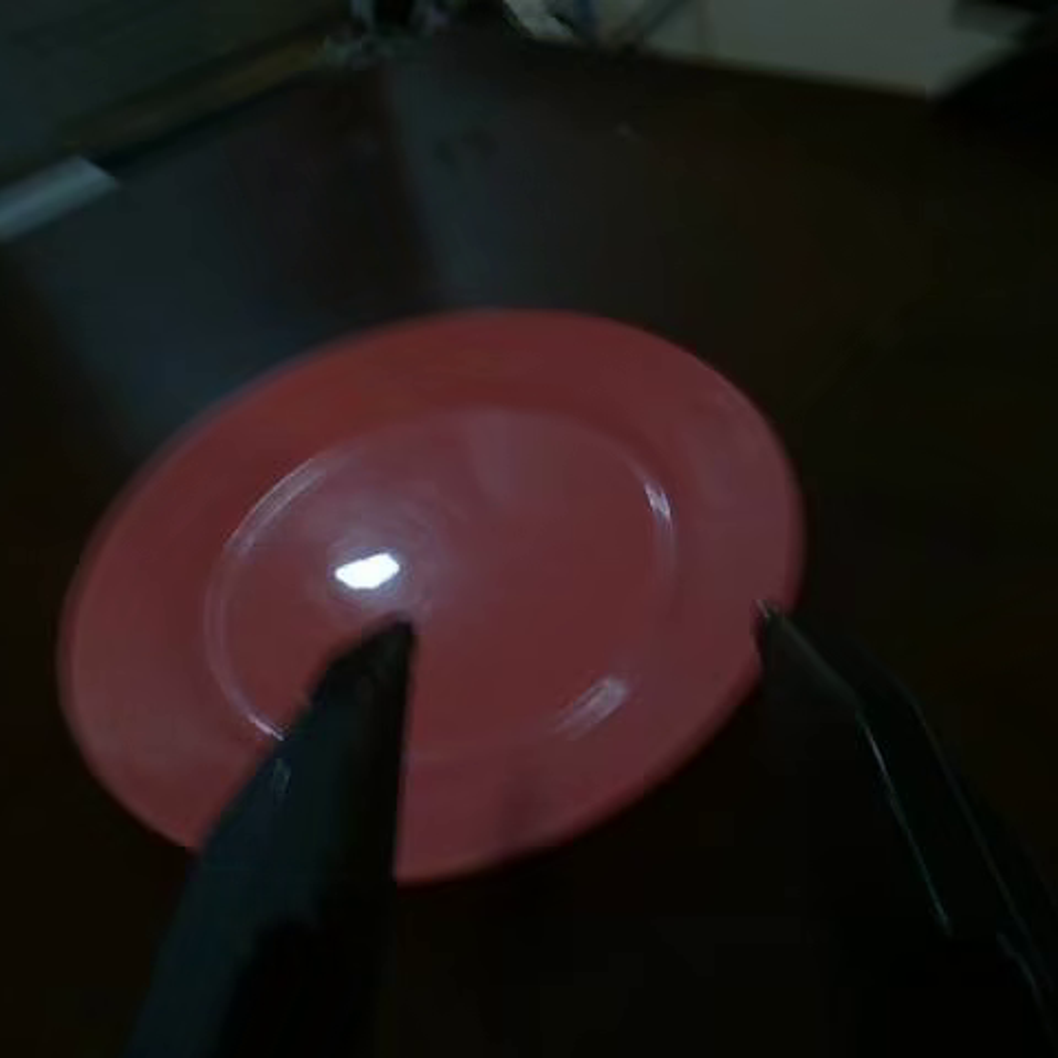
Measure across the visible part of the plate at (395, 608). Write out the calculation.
True size ~ 19.3 cm
Edges: (67, 715), (792, 481)
Size in pixels = sqrt((792 - 67)**2 + (715 - 481)**2) = 762 px
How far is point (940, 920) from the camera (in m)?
0.067
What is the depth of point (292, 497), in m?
0.273
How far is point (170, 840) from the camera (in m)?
0.198
